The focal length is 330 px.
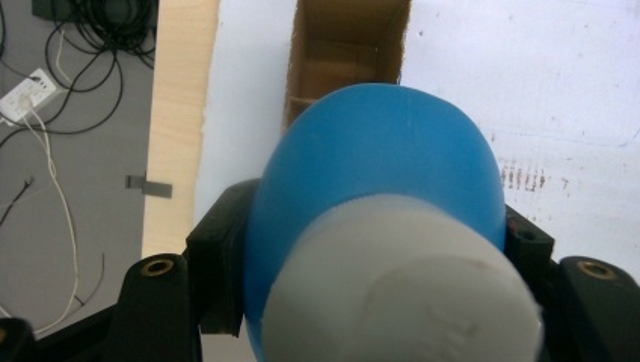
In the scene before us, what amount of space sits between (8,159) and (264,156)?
125.3cm

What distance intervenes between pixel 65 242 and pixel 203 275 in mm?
1460

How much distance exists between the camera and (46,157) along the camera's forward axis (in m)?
1.165

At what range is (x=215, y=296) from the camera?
3.31 inches

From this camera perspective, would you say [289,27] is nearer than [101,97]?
Yes

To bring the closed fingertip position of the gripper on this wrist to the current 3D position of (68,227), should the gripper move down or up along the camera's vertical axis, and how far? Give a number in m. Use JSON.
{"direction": "down", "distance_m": 0.161}

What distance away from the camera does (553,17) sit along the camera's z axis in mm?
435

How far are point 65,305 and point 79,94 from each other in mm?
792

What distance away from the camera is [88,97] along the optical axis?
1.130m

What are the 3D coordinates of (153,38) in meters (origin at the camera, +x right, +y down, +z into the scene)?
(-0.556, -0.476, 1.082)

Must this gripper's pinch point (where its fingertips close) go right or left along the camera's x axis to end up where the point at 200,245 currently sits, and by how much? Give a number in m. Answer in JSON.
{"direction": "left", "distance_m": 0.040}

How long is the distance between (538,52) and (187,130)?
502 millimetres

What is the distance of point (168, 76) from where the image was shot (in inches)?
18.57

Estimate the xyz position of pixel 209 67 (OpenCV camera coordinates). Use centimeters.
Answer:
(-15.9, -16.3, 46.5)

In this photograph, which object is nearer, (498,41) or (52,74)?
(498,41)

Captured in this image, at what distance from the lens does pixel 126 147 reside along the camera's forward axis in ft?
3.785

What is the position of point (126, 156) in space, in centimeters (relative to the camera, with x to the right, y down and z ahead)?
(-69.1, -9.0, 115.9)

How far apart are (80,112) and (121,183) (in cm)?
28.0

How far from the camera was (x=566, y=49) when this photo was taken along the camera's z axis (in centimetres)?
44.0

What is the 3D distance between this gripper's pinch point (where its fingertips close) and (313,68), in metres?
0.365

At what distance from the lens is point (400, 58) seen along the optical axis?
29.1 centimetres

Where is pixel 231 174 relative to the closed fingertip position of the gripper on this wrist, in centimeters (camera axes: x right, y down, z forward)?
(-13.9, -1.8, 36.4)

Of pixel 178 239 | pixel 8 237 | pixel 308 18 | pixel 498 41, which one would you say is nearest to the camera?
pixel 308 18

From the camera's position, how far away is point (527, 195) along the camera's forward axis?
1.527ft

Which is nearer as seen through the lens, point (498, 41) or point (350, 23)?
point (350, 23)

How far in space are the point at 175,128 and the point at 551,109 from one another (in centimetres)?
53.5

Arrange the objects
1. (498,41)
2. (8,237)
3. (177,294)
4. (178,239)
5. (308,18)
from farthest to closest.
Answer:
(8,237) → (178,239) → (498,41) → (308,18) → (177,294)
